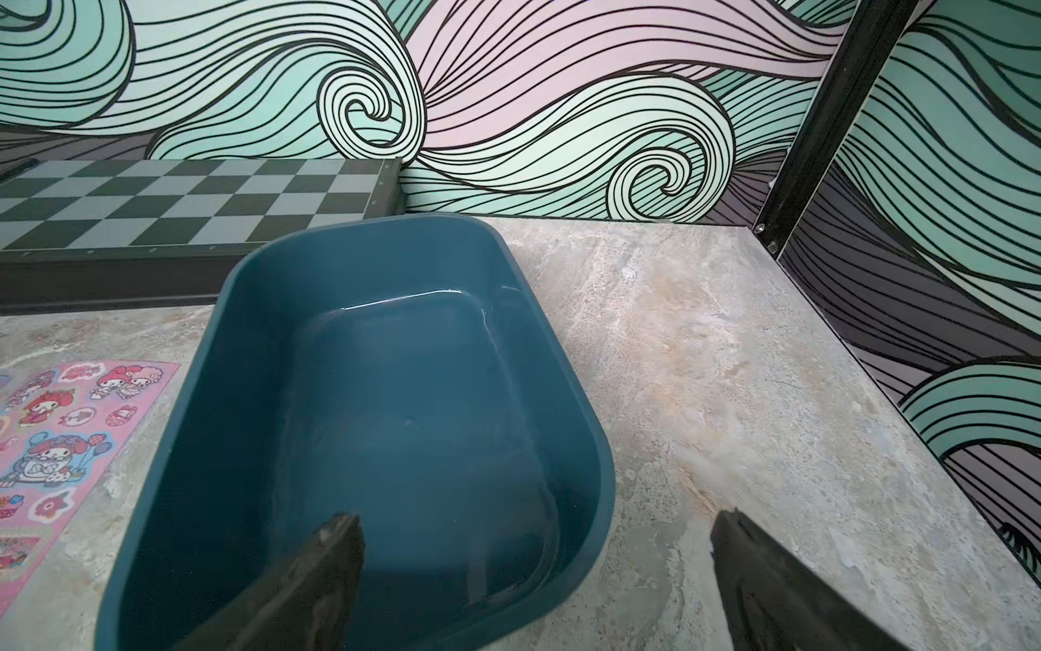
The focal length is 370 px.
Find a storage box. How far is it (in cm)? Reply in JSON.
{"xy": [254, 338], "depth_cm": 22.7}
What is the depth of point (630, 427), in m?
0.231
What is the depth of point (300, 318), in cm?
27.1
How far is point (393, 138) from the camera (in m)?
0.417
